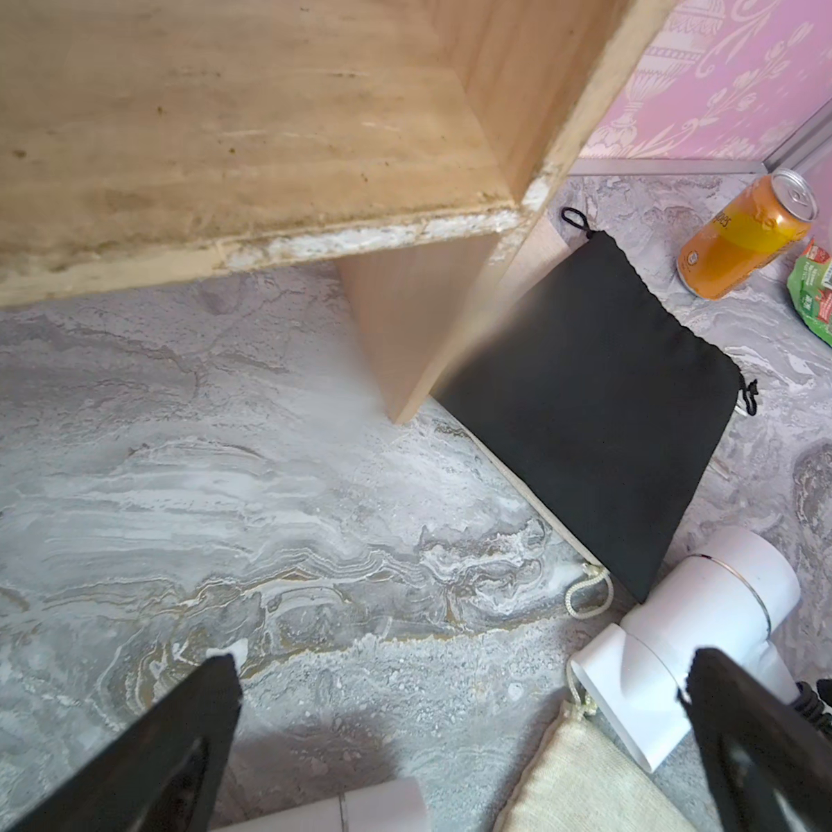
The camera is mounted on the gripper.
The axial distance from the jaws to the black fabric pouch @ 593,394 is 28.7 cm.
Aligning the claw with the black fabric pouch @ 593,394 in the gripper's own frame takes 10.6 cm right and 7.6 cm down.
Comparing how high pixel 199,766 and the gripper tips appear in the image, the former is lower.
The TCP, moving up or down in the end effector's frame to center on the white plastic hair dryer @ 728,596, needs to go 15.8 cm down.
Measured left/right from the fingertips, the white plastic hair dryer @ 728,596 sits 17.5 cm right.
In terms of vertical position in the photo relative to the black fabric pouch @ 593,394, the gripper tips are further down.
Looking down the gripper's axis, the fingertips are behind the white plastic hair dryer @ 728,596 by 16.3 cm.
